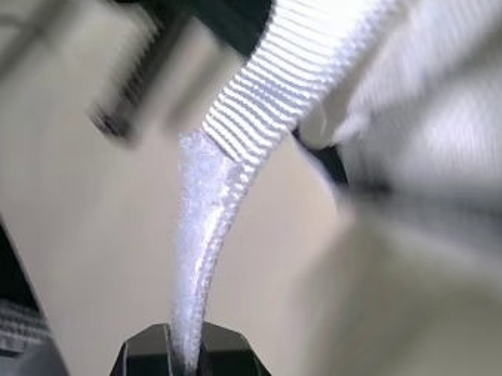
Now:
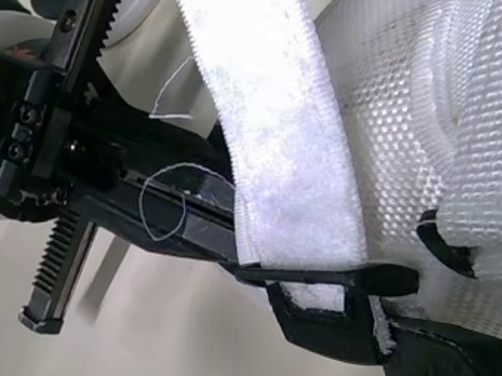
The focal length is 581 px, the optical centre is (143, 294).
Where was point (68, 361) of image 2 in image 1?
[141, 180]
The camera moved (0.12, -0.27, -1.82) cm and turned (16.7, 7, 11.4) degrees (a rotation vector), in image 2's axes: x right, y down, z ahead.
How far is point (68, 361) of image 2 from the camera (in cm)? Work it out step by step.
Match in image 1: (141, 180)
Lens distortion: small
Corrected for the turn = (141, 180) rotated by (-16.7, -7, -11.4) degrees = (64, 360)
Disparity in x = 64 - 68 = -4 px, too small to triangulate
Depth by eye: about 21.4 cm
